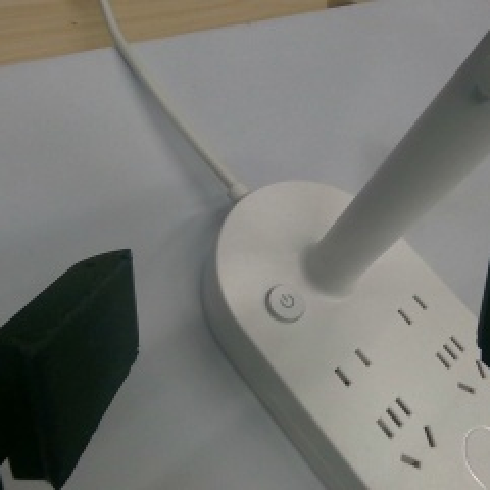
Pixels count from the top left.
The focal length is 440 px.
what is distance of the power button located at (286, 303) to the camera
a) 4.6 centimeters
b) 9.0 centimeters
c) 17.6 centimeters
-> c
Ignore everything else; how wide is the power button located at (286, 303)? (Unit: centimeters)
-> 1.6 centimeters
